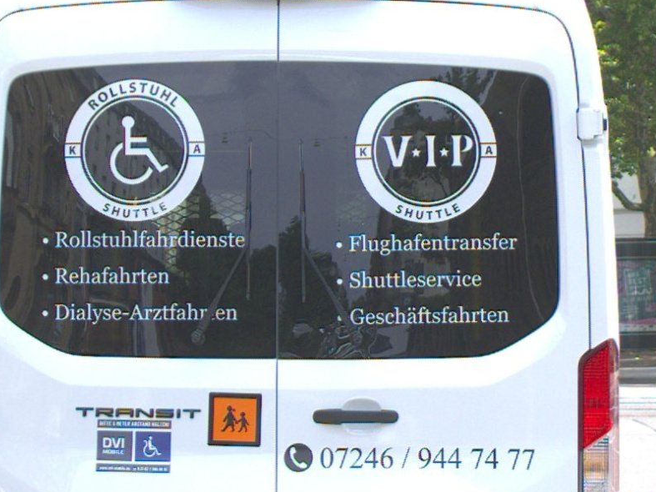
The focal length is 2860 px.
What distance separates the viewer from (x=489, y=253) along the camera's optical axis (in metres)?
7.69

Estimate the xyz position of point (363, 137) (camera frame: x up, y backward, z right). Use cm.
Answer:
(29, -776, 9)

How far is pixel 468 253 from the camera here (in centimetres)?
769

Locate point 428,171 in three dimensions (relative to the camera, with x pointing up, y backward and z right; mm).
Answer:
(200, -7705, 269)

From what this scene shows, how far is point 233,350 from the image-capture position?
7520mm

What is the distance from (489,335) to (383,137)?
60 cm

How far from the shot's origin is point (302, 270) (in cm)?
776

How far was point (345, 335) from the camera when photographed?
7737 millimetres

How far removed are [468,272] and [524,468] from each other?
552mm

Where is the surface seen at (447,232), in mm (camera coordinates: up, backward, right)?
(36, -7664, 320)

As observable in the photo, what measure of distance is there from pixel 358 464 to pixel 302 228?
654 mm

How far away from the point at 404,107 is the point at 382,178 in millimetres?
209

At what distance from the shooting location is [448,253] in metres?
7.70

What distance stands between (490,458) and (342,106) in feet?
3.35

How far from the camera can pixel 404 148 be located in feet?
25.3

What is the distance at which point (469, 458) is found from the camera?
7.68m

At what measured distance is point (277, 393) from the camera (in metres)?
7.68

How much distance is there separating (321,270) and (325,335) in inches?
7.2
